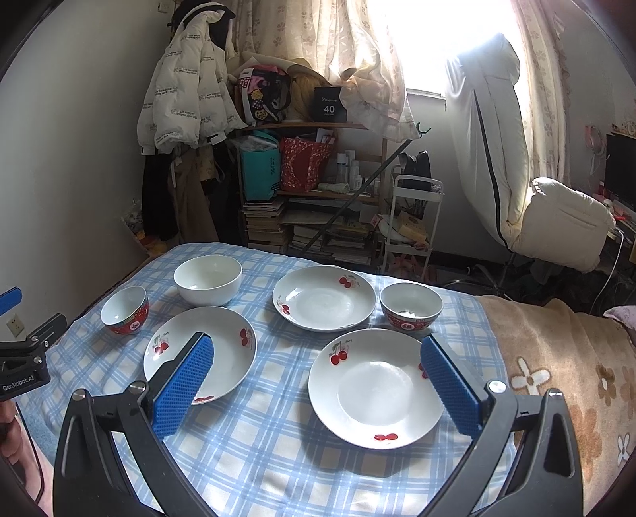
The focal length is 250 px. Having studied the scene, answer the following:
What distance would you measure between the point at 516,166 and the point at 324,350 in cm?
70.7

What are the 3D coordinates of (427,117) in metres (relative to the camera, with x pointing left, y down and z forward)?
(-0.550, -0.730, 0.976)

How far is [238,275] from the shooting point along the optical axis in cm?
46.0

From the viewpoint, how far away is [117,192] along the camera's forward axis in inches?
36.76

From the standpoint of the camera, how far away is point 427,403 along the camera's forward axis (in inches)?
10.38

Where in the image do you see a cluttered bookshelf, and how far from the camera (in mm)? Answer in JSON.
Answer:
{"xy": [310, 187], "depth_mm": 1094}

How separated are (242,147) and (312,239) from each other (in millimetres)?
531

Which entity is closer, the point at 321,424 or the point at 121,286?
the point at 321,424

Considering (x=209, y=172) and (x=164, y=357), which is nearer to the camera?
(x=164, y=357)

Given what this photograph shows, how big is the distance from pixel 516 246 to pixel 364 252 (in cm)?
73.4

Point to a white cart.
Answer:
(413, 215)

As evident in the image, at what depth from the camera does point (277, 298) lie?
0.44m

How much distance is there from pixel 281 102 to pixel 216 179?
51.5 centimetres

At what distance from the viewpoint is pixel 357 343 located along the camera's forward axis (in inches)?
14.00

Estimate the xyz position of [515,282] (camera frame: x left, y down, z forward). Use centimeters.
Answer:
(-116.8, 10.7, 109.3)

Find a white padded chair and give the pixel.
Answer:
(565, 227)

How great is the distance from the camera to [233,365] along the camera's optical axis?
32.8cm

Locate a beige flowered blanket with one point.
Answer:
(557,358)

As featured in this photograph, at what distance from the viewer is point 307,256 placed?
1.26 meters

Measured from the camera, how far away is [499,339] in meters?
0.35

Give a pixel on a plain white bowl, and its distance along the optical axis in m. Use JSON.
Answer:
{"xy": [208, 279], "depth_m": 0.478}

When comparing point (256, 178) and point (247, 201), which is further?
point (247, 201)
